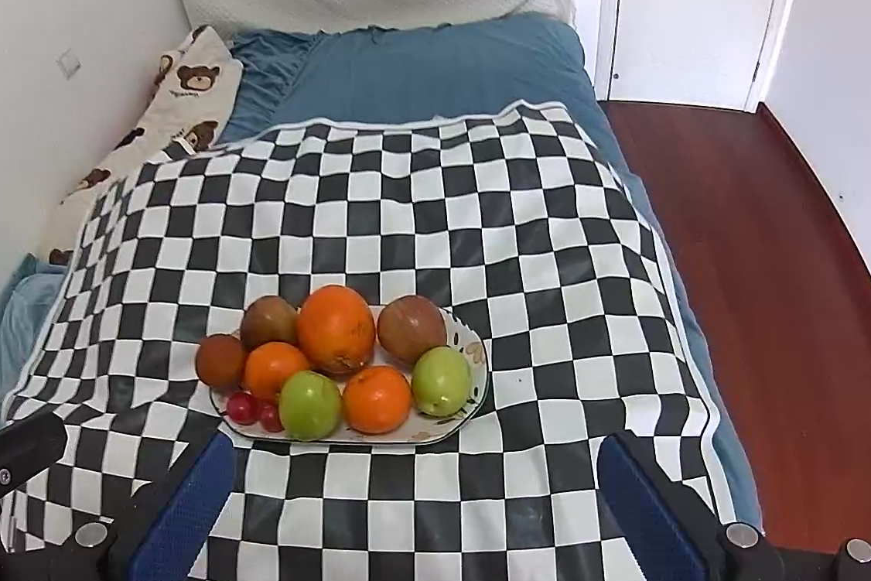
In the camera's image, would moving the green fruit seen at [441, 374] straight to the right head it toward the small orange seen at [273, 360]?
(A) yes (B) no
B
If the brownish fruit seen at [411, 322] were spun around to face directly toward the small orange seen at [273, 360], which side of the picture would it be facing, right or left?
(A) right (B) left
B
